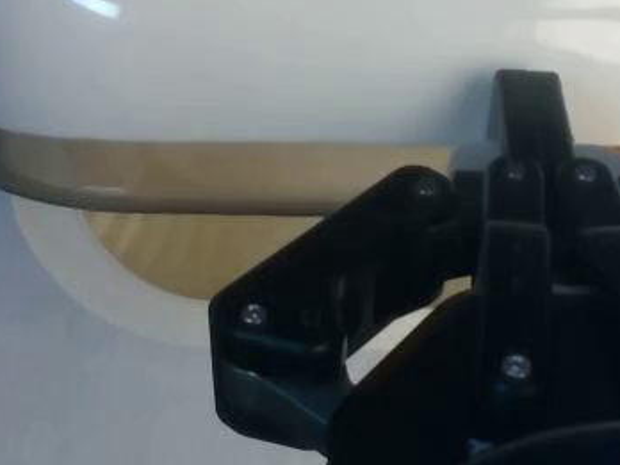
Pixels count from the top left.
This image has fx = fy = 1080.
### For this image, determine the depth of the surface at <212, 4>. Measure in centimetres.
About 27.0 cm from the camera.

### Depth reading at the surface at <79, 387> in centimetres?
Close to 59.9 cm.

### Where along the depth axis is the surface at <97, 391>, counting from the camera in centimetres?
About 59.9 cm from the camera.

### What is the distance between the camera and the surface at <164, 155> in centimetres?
27.0 cm from the camera.

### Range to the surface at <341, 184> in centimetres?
28.2 cm or so.

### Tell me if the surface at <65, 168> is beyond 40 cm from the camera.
No.

